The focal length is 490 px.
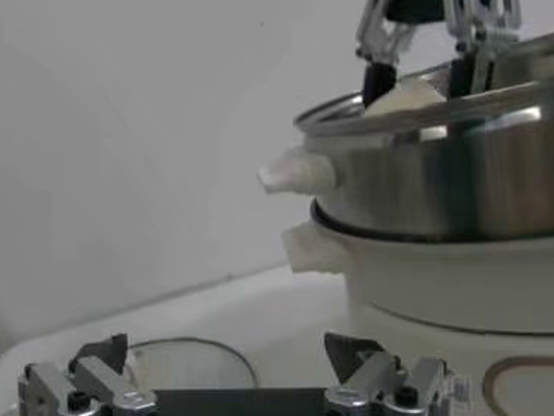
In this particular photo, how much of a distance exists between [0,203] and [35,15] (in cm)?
25.2

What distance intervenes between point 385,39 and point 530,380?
0.234 metres

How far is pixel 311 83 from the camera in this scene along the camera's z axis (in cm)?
68.2

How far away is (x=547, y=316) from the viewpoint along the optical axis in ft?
0.877

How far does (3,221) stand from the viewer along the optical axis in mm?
637

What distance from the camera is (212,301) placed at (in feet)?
2.105

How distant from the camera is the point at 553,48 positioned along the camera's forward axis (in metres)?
0.451

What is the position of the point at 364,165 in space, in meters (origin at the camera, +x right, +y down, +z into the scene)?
(0.049, -0.024, 0.296)

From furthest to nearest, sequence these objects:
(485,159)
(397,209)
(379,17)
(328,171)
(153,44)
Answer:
1. (153,44)
2. (379,17)
3. (328,171)
4. (397,209)
5. (485,159)

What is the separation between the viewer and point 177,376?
480 millimetres

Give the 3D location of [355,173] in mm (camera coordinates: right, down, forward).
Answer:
(45, -20, 305)

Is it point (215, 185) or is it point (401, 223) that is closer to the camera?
point (401, 223)

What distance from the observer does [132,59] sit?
633 mm

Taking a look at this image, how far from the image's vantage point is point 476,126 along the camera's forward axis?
248 millimetres

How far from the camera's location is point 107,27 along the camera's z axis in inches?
24.37

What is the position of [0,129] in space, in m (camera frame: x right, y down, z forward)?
(-0.369, -0.105, 0.615)

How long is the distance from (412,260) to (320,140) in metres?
0.093

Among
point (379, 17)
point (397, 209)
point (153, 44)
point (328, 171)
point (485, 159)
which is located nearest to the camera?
point (485, 159)

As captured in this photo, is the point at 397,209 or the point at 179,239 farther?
the point at 179,239

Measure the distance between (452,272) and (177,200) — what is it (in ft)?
1.509

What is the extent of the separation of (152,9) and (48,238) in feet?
1.107

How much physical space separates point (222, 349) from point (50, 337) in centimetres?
29.3

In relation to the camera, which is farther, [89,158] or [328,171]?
[89,158]
